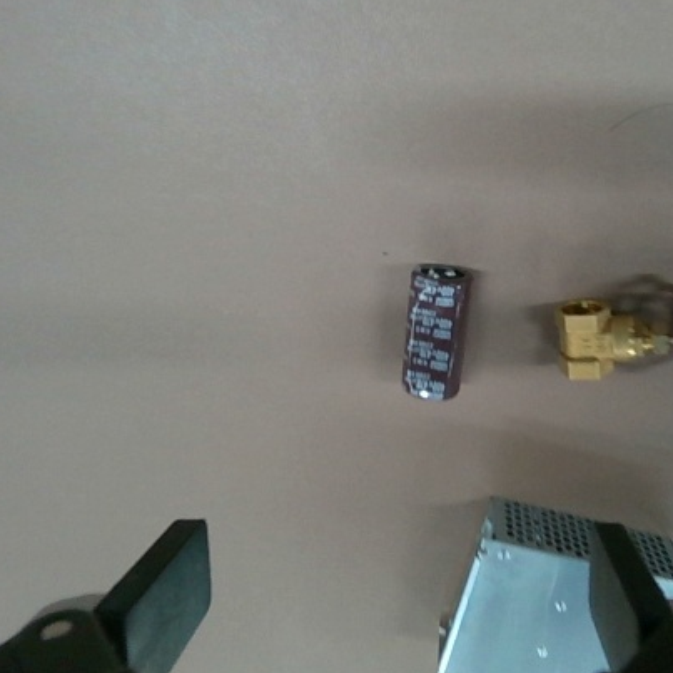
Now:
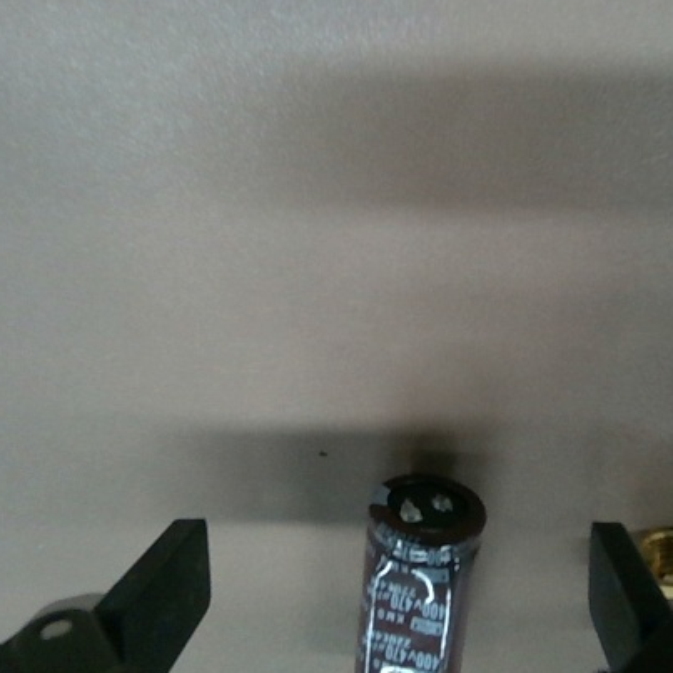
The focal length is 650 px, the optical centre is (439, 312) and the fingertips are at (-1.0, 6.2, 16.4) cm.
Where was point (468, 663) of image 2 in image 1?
[466, 377]
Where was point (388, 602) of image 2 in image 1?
[421, 321]
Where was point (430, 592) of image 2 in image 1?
[444, 312]
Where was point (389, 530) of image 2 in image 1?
[422, 278]
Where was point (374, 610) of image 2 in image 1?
[414, 327]
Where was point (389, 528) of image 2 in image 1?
[422, 278]
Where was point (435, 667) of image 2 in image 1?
[446, 359]
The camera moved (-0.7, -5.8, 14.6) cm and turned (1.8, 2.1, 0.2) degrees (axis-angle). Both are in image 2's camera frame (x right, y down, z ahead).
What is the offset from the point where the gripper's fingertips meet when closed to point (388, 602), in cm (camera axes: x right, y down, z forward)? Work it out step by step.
Same point in image 1: (421, 321)
Lens distortion: small
Without the rotation = (421, 321) rotated by (-1.8, -2.1, -0.2) degrees = (397, 342)
Shift in y = 342 - 602 = -260 px
Pixels from centre = 342 - 312 = 30 px
Depth = (focal length * move down - pixels from centre * move ahead) / shift = (650 * (-5.8) - 30 * 14.6) / (-260) = (-3770 - 438) / (-260) = -4208 / (-260) = 16.2 cm
Right of the camera = (x - centre x) * depth / focal length = (388 - 439) * 16.2 / 650 = -1.3 cm
Down from the camera = (y - centre y) * depth / focal length = (602 - 312) * 16.2 / 650 = 7.2 cm
Offset = (right, down, depth) - fingertips = (-1.3, 7.2, 16.2) - (-1.0, 6.2, 16.4) = (-0.3, 1.0, -0.2) cm
Between the fingers? maybe
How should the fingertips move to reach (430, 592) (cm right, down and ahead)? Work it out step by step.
Same point in image 1: (444, 312)
Lens distortion: small
Without the rotation = (444, 312) rotated by (-1.8, -2.1, -0.2) degrees = (420, 332)
Shift in y = 332 - 592 = -260 px
Pixels from centre = 332 - 312 = 20 px
Depth = (focal length * move down - pixels from centre * move ahead) / shift = (650 * (-5.8) - 20 * 14.6) / (-260) = (-3770 - 292) / (-260) = -4062 / (-260) = 15.6 cm
Right of the camera = (x - centre x) * depth / focal length = (430 - 439) * 15.6 / 650 = -0.2 cm
Down from the camera = (y - centre y) * depth / focal length = (592 - 312) * 15.6 / 650 = 6.7 cm
Offset = (right, down, depth) - fingertips = (-0.2, 6.7, 15.6) - (-1.0, 6.2, 16.4) = (0.8, 0.5, -0.8) cm
Between the fingers? yes
